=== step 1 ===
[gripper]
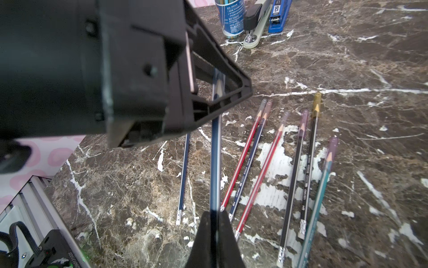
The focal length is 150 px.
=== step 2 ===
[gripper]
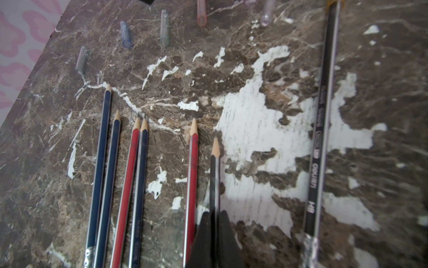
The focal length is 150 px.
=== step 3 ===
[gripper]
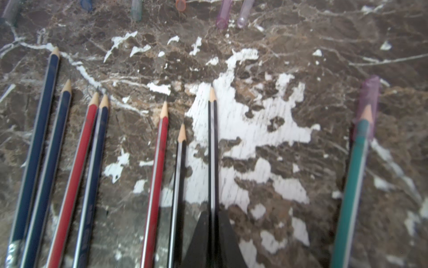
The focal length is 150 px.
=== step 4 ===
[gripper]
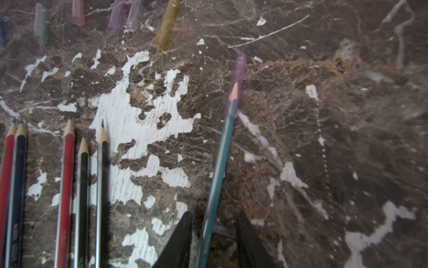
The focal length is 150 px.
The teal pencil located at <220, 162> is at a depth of 4.1in.
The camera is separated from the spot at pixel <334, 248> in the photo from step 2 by 3.0in.
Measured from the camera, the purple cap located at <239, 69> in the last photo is 4.6in away.
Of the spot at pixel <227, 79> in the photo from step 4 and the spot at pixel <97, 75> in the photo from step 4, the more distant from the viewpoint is the spot at pixel <97, 75> in the photo from step 4.
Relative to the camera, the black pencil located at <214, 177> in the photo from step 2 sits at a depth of 4.0in.
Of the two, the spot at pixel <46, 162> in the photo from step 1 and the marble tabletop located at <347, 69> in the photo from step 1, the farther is the spot at pixel <46, 162> in the photo from step 1.
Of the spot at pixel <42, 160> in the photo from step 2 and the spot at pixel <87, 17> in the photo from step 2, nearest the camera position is the spot at pixel <42, 160> in the photo from step 2.
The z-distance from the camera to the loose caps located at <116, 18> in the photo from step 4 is 6.0in.
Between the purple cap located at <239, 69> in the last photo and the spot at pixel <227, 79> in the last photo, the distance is 0.5in.
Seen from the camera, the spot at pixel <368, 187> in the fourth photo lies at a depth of 3.5in.
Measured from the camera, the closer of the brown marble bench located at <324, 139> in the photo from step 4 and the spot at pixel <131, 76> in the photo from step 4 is the brown marble bench located at <324, 139> in the photo from step 4.
